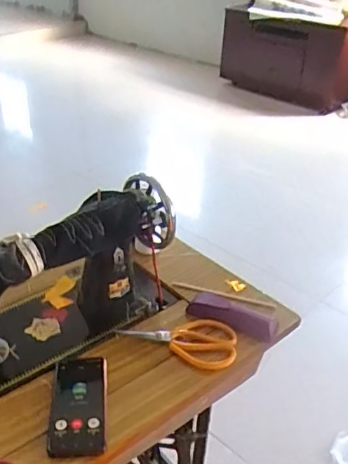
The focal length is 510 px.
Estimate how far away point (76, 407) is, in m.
0.70
